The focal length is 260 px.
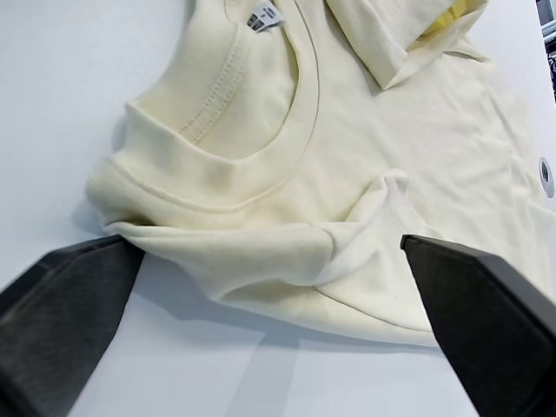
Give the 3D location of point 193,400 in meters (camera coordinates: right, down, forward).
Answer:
(-0.028, 0.060, 0.089)

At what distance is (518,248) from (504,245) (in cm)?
3.4

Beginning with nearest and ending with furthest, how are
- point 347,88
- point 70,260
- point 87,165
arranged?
1. point 70,260
2. point 87,165
3. point 347,88

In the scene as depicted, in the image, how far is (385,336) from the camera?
12.5cm

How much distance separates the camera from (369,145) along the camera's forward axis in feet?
0.521

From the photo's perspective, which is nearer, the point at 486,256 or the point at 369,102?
the point at 486,256

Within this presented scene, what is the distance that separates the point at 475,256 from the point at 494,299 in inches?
0.44

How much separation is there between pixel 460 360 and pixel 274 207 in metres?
0.080

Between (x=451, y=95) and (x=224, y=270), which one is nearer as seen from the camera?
(x=224, y=270)

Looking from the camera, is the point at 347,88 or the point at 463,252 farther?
the point at 347,88

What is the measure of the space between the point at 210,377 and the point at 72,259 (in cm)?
6.2

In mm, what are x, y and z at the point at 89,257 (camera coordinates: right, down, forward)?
(-46, 8, 64)

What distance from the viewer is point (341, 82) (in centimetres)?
15.2

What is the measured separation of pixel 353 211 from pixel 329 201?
1.4 cm

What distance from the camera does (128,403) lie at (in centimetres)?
7.9

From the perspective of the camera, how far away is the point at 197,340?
3.69 inches

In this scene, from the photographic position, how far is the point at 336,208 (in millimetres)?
135

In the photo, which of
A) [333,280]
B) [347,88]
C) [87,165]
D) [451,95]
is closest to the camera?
[87,165]

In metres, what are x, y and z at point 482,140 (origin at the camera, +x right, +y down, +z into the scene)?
(0.195, -0.079, 0.250)

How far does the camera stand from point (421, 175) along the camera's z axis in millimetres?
187

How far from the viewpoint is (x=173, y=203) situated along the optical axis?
0.090 m

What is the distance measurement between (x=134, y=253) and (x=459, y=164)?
24.6 centimetres

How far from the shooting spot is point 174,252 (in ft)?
0.245
